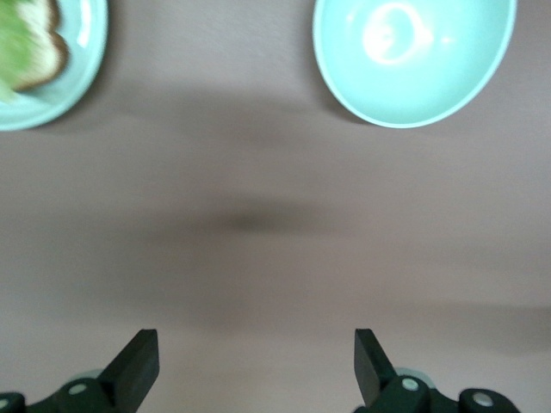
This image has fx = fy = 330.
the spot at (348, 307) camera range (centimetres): 38.4
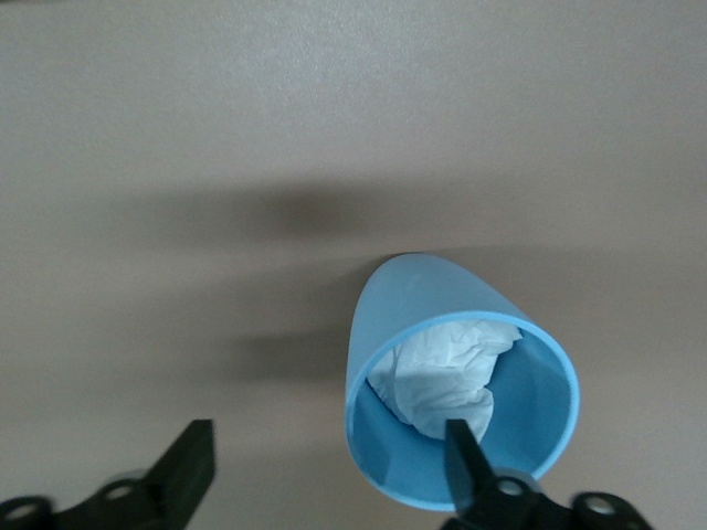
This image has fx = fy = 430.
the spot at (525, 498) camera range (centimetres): 10.2
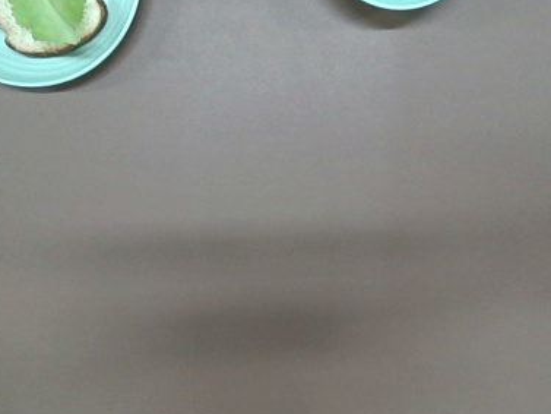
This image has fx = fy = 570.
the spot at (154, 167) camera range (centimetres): 52.9
